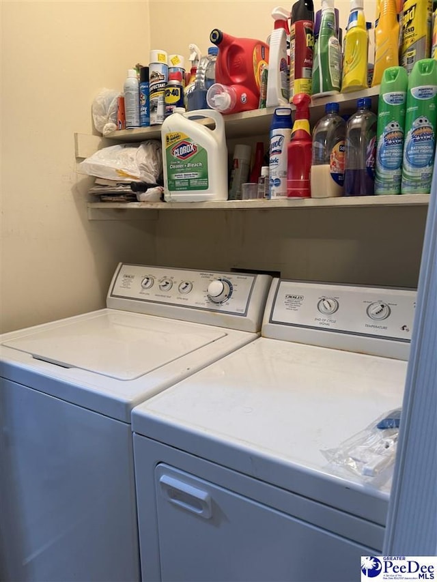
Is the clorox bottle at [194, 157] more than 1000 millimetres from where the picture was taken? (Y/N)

Y

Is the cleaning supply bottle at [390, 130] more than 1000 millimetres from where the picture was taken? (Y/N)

Y

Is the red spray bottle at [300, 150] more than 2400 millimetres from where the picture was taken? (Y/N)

N

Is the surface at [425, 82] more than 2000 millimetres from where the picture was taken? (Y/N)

N

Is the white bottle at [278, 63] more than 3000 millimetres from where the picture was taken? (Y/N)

N

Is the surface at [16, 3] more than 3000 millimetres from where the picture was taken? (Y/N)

N

